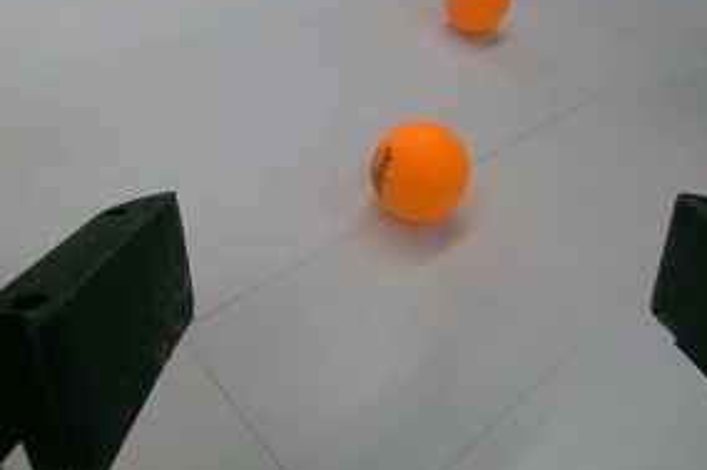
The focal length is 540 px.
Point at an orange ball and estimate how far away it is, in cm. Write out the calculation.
Pixel: (419, 162)
Endpoints: (372, 171), (469, 171)
Span in pixels = 469 - 372 = 97 px
Physical span ≈ 3.8 cm
Distance from the camera = focal length * physical span / span in pixels = 540 * 3.8 / 97 = 21.2 cm
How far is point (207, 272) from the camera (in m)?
0.20
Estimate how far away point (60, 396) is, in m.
0.07
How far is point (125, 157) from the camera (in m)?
0.24
